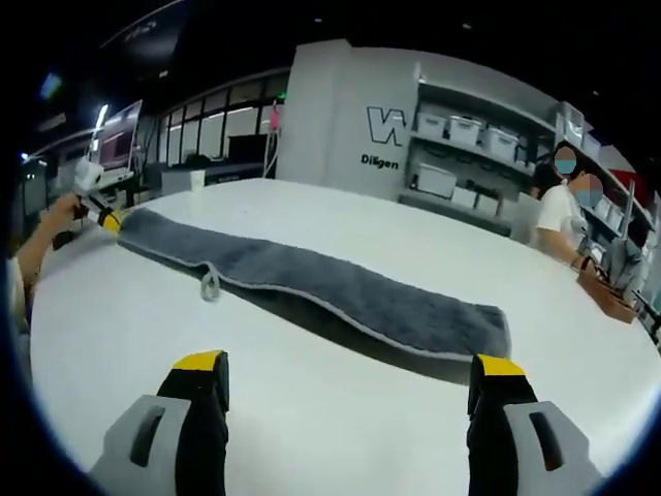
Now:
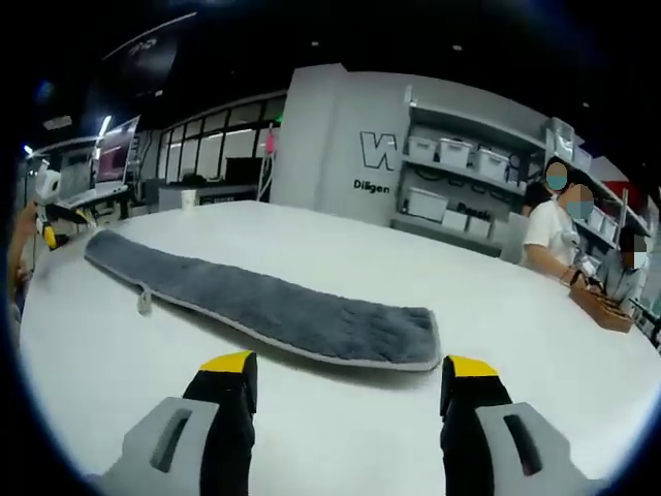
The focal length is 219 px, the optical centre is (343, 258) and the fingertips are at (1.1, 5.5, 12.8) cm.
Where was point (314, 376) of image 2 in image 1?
[382, 364]
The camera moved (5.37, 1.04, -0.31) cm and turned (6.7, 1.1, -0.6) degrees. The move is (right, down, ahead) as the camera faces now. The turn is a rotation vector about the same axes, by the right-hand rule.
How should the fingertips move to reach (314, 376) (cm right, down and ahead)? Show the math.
Match in image 1: (382, 364)
Lens distortion: too large to triangulate
Estimated depth ≈ 18.0 cm
Right of the camera ≈ -2.6 cm
Down from the camera ≈ 10.9 cm
From the fingertips = (right, down, depth) − fingertips = (-2.6, 10.9, 18.0) − (1.1, 5.5, 12.8) = (-3.7, 5.4, 5.2) cm
Would closing now pinch that exact spot? no
